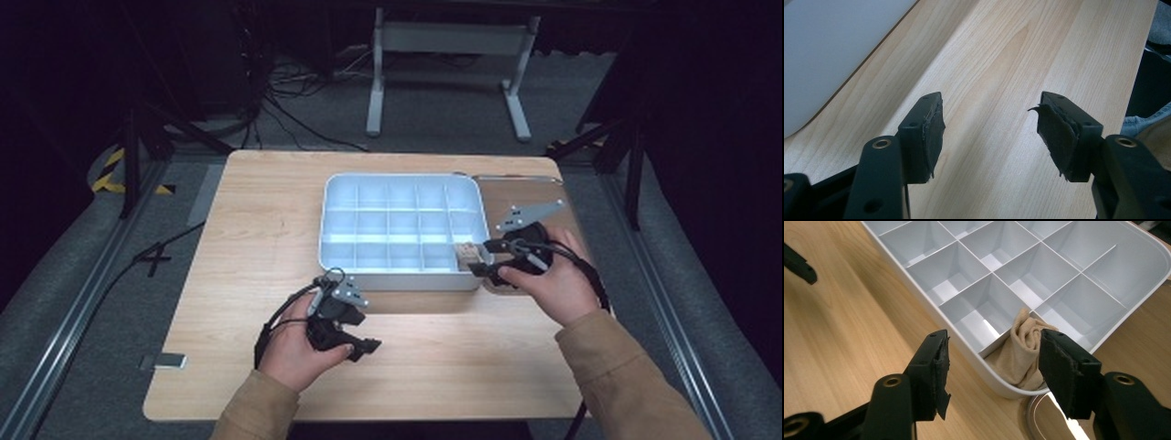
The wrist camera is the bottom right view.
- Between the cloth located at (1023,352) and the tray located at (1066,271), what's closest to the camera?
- That's the cloth.
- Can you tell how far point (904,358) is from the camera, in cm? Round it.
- Roughly 23 centimetres from the viewpoint.
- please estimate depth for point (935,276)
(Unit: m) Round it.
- 0.26 metres, roughly.
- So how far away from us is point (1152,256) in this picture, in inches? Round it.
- I'd estimate 9 inches.
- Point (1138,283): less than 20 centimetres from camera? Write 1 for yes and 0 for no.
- 0
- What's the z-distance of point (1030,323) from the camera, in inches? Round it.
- Depth: 7 inches.
